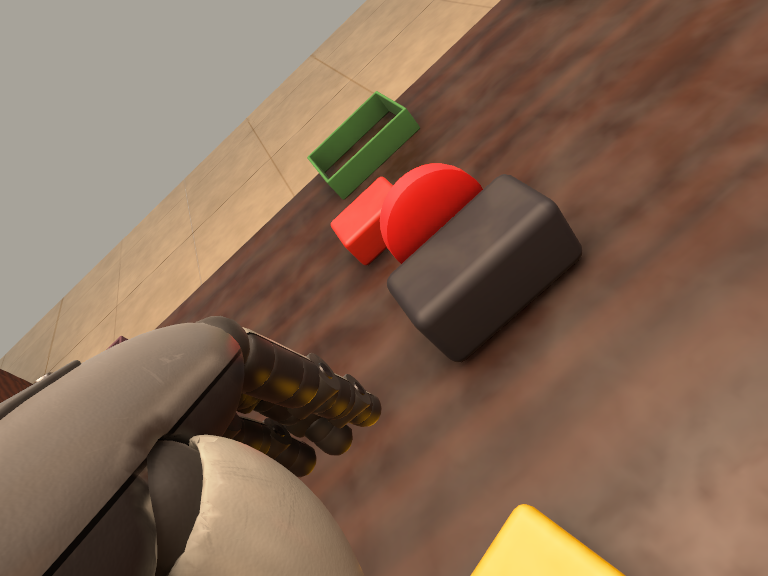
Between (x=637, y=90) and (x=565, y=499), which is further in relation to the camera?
(x=637, y=90)

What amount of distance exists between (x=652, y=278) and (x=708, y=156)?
0.08 m

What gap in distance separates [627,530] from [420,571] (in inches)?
3.88

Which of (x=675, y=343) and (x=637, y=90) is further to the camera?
(x=637, y=90)

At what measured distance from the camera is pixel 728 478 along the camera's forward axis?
208 mm

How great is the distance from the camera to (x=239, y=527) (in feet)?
0.23

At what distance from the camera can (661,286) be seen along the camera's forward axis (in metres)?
0.27

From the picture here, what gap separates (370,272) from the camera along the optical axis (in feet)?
1.40

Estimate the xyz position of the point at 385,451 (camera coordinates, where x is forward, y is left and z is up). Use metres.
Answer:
(0.315, -0.001, -0.095)

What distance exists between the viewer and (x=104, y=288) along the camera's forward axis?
11.064 feet

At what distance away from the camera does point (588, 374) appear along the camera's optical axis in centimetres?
26.7

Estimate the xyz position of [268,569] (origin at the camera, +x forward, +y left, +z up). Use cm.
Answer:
(7.1, 1.5, -3.7)

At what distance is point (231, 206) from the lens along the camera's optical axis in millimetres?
2874

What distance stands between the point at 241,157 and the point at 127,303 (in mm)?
1061

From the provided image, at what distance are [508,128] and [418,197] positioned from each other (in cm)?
15.6

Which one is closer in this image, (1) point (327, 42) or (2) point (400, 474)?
(2) point (400, 474)

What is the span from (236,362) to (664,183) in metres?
0.28

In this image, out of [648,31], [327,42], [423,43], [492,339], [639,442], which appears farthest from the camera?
[327,42]

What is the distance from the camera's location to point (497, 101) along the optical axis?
1.508 ft

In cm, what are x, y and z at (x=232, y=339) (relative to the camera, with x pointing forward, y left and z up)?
(11.1, 3.1, -1.1)

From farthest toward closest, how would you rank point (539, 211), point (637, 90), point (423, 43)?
point (423, 43)
point (637, 90)
point (539, 211)

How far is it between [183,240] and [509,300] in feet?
9.76

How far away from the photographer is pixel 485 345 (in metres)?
0.32
